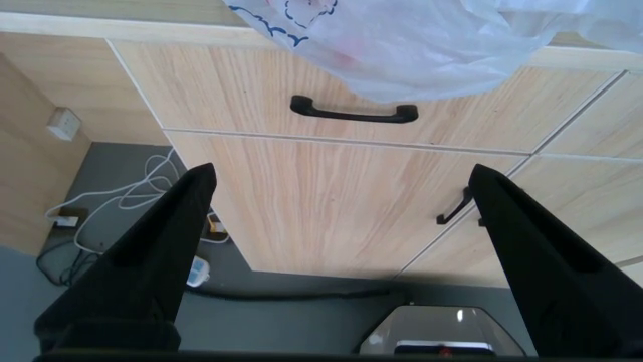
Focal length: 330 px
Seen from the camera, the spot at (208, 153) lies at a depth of 17.6in.
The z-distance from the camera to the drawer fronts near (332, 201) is 21.8in.
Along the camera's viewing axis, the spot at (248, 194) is 21.7in out.
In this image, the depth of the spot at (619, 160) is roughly 16.2in.
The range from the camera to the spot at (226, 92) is 13.5in.
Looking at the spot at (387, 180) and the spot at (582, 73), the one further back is the spot at (387, 180).
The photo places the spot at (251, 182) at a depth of 20.2in.
